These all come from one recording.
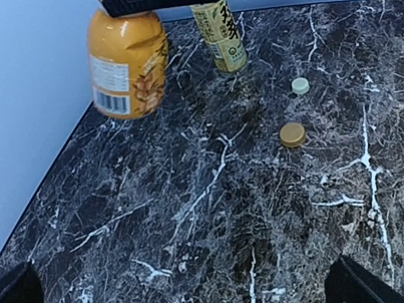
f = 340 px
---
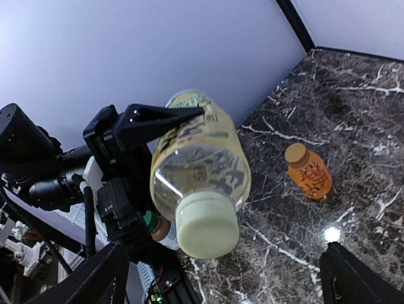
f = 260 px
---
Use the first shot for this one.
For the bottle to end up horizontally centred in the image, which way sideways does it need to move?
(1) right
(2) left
1

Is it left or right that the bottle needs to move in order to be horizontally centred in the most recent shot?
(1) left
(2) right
1

